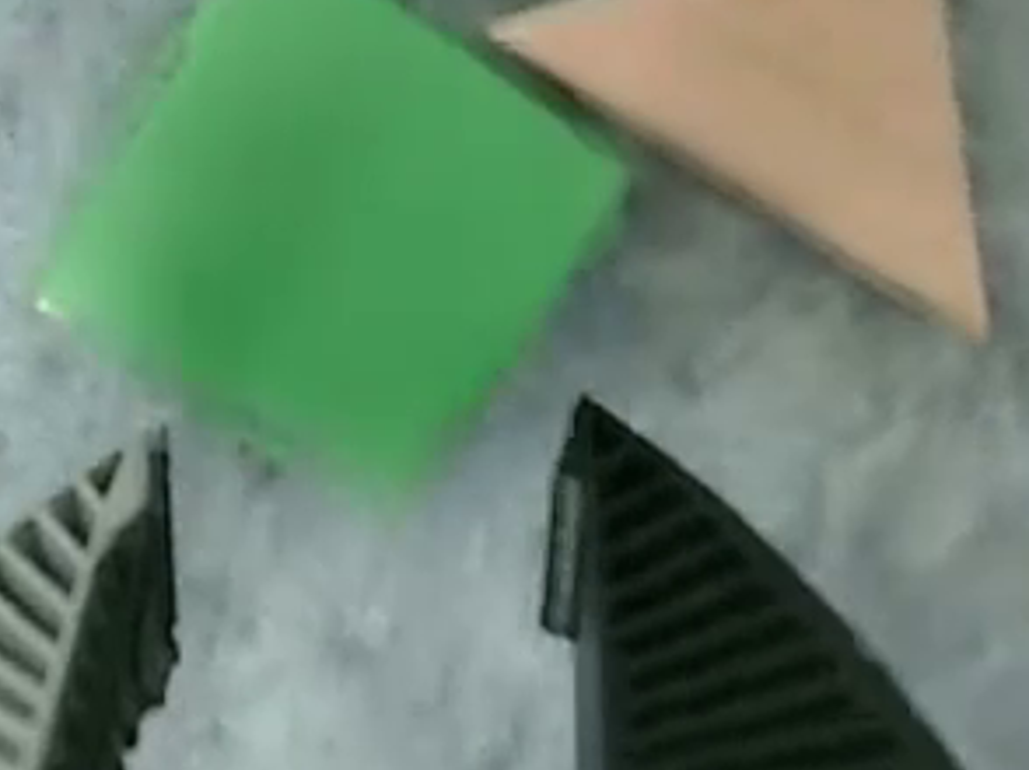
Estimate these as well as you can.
Any idea how far the green square at (337, 218) is from the tan triangle at (782, 68)? Reply in plain English.
Between the green square at (337, 218) and the tan triangle at (782, 68), the distance is 3.6 cm.
Before the grasp: does the green square fit within a 6 cm grip aperture?
Yep.
What is the distance between the camera and the tan triangle? Reply in plain English.
The tan triangle lies at roughly 12.2 cm from the camera.
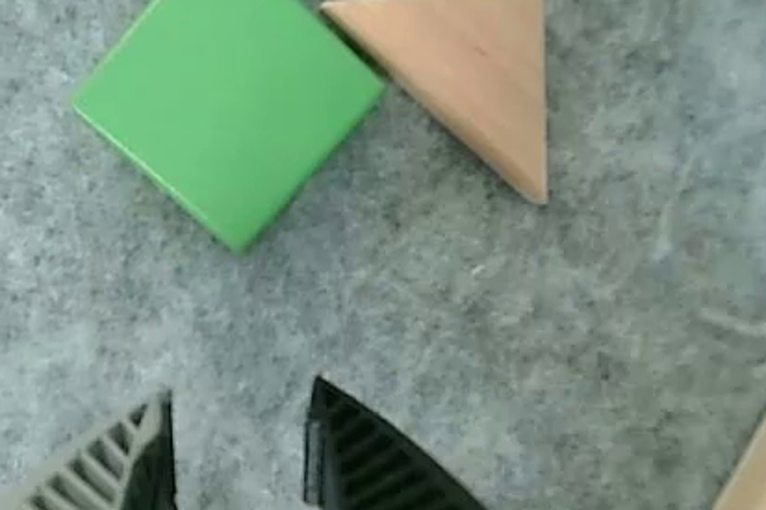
Any idea how far the tan triangle at (462, 49) is from the green square at (227, 93)? Reply in plain English.
Between the tan triangle at (462, 49) and the green square at (227, 93), the distance is 3.7 cm.
What is the distance between the camera and the tan triangle? Reply in plain English.
The tan triangle lies at roughly 13.0 cm from the camera.
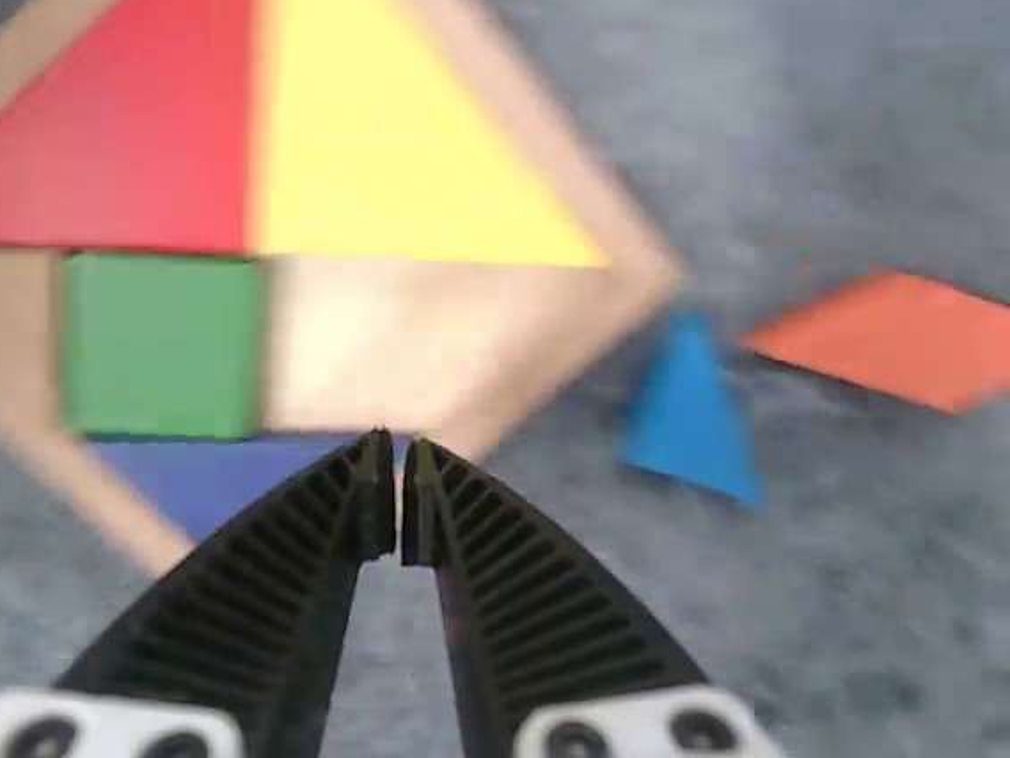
Any idea how far the green square at (164, 331) is from the red triangle at (116, 153)? Reply in plain English.
Between the green square at (164, 331) and the red triangle at (116, 153), the distance is 3.4 cm.
What is the distance between the camera and the red triangle at (116, 153)? Reply in plain English.
The red triangle at (116, 153) lies at roughly 14.7 cm from the camera.
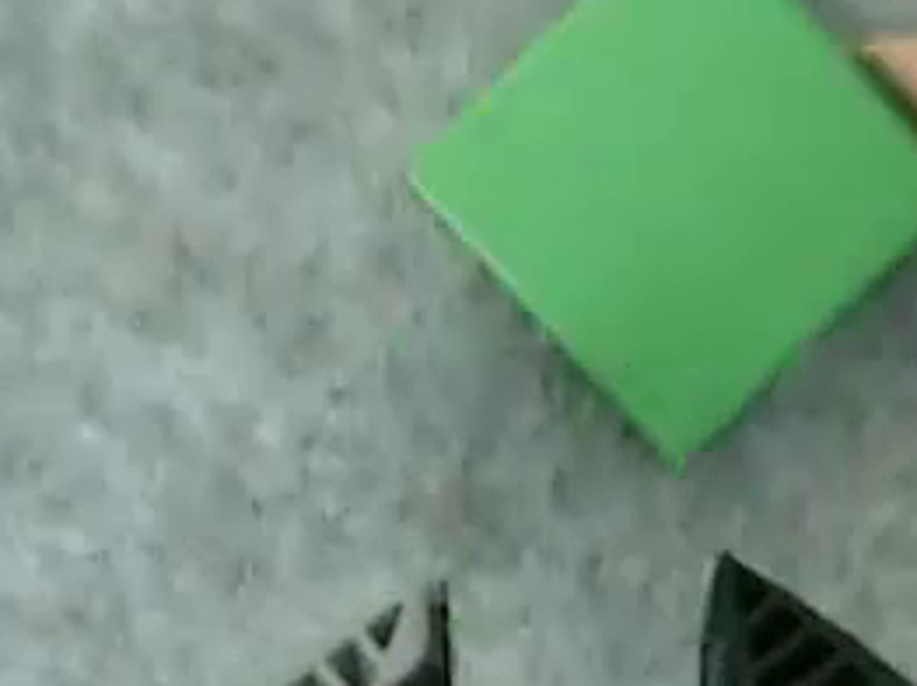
What is the distance between the camera and the green square? Reply in plain English.
The green square lies at roughly 13.5 cm from the camera.
